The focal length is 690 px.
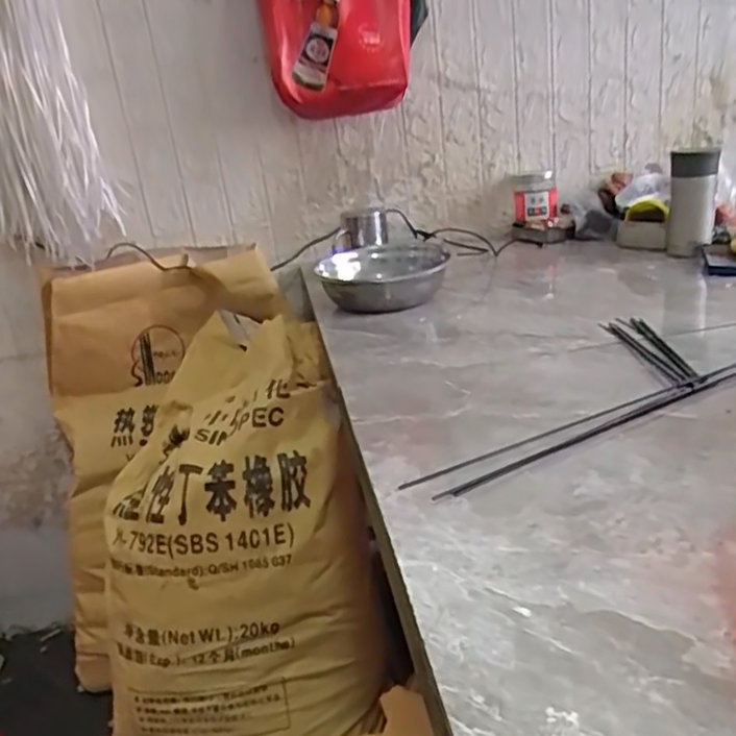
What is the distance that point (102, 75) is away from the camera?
4.833 ft

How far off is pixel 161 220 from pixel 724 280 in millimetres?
1141

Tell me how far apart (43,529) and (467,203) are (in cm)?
131.1

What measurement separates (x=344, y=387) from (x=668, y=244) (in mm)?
757

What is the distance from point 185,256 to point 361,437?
3.323 ft

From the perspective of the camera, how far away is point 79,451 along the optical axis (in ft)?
4.878

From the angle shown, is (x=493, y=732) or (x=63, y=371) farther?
(x=63, y=371)

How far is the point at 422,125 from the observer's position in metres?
1.690

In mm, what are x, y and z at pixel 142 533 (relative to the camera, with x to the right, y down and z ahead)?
(-355, 260, 1087)

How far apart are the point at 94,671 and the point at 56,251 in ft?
2.909

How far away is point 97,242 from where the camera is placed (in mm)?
1487

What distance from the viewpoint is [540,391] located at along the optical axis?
0.718 meters

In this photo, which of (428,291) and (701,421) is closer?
(701,421)

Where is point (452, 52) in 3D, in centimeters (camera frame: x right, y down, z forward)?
(22.3, -82.7, 181.2)

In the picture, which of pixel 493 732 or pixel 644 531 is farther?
pixel 644 531

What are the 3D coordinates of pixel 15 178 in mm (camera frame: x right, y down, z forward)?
(-684, -367, 1340)

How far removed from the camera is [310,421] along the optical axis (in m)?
1.121

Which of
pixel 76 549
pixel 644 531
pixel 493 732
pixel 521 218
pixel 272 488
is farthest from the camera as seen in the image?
pixel 521 218

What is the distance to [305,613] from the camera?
1.102 meters

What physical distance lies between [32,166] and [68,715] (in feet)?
4.131

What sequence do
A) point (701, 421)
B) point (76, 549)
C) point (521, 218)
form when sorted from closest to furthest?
point (701, 421) < point (76, 549) < point (521, 218)

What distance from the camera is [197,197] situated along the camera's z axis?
1.548 meters

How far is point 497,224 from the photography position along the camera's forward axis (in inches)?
67.32
